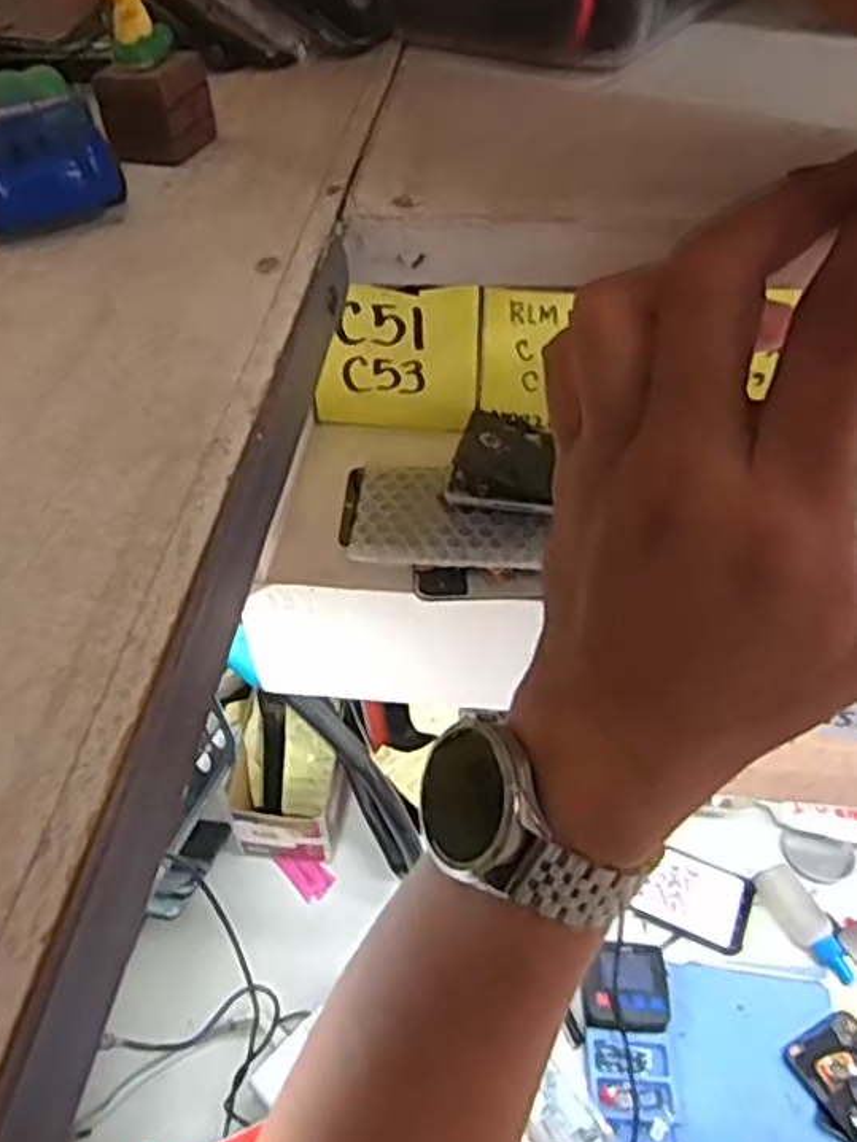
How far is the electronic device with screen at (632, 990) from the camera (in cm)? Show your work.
Opposite edges: (580, 990), (669, 990)
True span: about 7.8 cm
Span in pixels = 669 - 580 = 89 px
Focal length: about 900 px
Distance = focal length * true span / span in pixels = 900 * 7.8 / 89 = 78.9 cm
